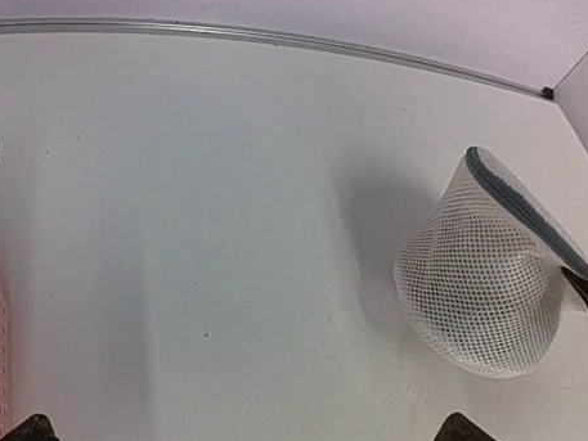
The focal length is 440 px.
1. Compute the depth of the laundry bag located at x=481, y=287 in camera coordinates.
approx. 29.2 cm
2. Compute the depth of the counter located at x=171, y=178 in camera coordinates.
approx. 39.4 cm
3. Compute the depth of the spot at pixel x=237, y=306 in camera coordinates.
approx. 35.3 cm
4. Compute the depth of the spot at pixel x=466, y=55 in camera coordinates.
approx. 71.7 cm
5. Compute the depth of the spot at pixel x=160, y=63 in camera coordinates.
approx. 46.5 cm
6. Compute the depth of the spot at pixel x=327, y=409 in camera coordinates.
approx. 33.3 cm
